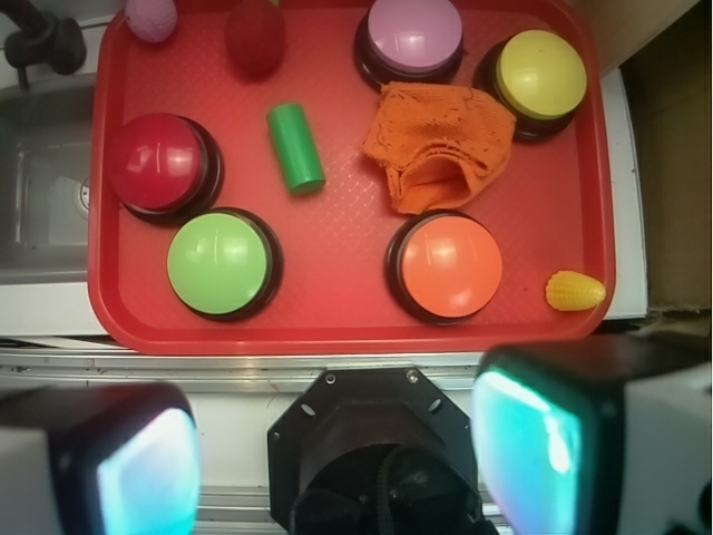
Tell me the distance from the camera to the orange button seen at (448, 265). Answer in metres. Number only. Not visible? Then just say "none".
0.255
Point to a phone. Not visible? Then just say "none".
none
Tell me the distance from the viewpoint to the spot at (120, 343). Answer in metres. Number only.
0.272
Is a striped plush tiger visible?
No.
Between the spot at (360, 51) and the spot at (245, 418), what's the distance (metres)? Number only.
0.301
